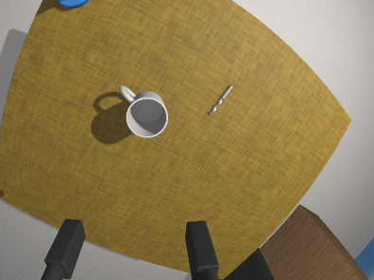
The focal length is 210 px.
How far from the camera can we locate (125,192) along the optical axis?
51.8cm

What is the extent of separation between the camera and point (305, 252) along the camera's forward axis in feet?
4.540

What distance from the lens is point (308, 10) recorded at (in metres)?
1.151

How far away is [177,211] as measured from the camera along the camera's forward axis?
0.565 meters

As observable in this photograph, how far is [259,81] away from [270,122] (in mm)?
111

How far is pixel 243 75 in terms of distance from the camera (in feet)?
1.541

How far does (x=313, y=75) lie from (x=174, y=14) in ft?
1.291

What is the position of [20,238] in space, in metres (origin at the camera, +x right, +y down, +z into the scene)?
(-1.528, 0.906, 1.365)

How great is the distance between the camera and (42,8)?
332 mm

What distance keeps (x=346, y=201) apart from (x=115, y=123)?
259.1 centimetres

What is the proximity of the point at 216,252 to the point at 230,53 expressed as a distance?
0.617m

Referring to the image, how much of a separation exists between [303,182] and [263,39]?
17.68 inches

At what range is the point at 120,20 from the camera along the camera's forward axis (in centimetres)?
38.3

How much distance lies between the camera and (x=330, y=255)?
1.182 meters

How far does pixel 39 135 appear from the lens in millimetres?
427

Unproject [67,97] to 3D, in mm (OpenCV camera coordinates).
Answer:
(-264, -102, 414)

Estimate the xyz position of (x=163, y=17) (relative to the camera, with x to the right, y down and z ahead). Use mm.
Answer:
(-39, -261, 397)
